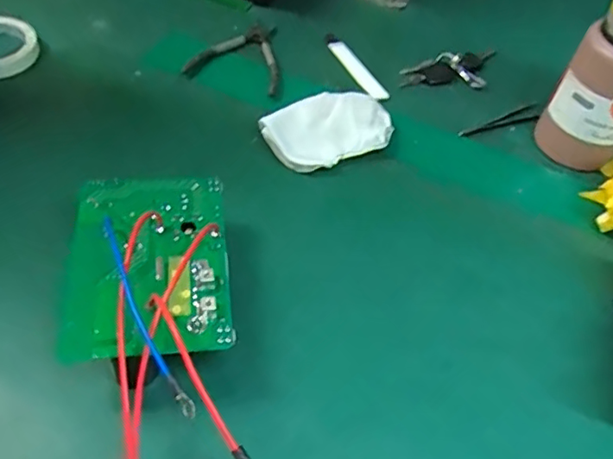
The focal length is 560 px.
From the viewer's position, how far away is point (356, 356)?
449 mm

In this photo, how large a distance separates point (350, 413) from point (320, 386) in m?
0.029

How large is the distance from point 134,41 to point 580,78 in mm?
617

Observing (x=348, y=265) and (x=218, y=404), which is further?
(x=348, y=265)

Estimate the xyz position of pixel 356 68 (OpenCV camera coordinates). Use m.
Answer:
(0.060, -0.196, 0.685)

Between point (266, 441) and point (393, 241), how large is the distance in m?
0.214

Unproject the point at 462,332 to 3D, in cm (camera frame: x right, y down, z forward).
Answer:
(13.2, 8.7, 47.7)

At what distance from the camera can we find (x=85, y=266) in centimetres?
40.5

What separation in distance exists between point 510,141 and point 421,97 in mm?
116

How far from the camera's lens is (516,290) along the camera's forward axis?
0.503 m

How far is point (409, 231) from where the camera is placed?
52.3 cm

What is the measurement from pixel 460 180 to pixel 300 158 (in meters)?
0.167

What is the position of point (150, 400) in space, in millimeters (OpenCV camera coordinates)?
(-112, 123, 404)

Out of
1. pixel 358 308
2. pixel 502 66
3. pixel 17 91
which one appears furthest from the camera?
pixel 502 66

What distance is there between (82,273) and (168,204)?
84 mm

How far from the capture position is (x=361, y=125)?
1.922 feet

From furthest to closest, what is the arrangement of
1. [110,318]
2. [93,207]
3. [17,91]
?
[17,91]
[93,207]
[110,318]

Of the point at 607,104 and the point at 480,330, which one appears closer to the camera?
the point at 480,330

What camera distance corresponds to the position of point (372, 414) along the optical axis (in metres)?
0.428

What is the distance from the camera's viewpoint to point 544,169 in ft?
1.998

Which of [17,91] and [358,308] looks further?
[17,91]

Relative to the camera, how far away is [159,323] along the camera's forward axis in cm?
36.5

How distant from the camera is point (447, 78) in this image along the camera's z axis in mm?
690
